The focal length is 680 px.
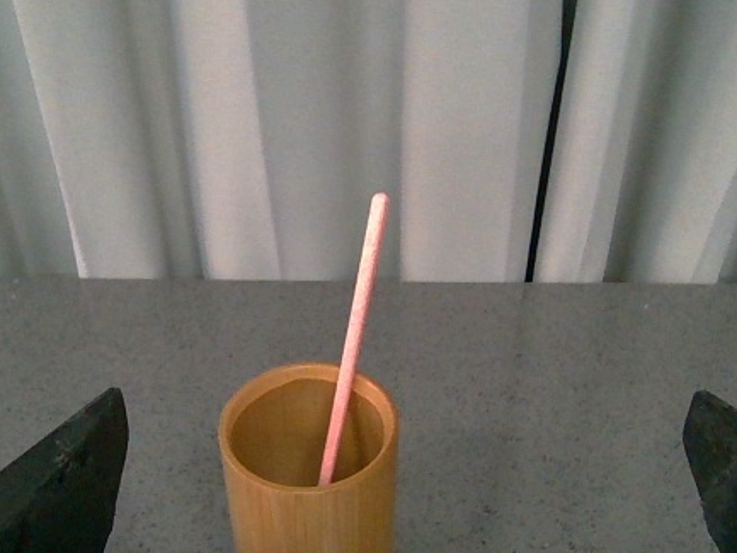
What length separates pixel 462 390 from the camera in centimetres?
52.0

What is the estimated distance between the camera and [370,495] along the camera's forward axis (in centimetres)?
29.1

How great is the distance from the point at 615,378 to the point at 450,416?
0.140m

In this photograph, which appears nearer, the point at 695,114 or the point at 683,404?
the point at 683,404

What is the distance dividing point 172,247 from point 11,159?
182 millimetres

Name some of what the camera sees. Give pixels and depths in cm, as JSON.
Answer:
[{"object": "chopstick", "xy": [356, 342], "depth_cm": 32.5}]

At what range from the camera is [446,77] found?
1.788 feet

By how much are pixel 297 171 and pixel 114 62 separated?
17.6cm

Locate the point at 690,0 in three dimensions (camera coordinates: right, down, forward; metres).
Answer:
(0.262, -0.225, 0.553)

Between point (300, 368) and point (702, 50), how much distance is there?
0.445 m

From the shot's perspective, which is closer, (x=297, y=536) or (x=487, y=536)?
(x=297, y=536)

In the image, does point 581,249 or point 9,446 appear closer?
point 9,446

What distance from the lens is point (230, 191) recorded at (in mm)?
605

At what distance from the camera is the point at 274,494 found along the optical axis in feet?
0.906

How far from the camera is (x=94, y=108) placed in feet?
1.825

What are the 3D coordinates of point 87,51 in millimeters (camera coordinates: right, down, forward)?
(-227, -182, 531)

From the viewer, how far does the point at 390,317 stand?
23.71 inches

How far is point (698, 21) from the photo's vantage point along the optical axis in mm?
552
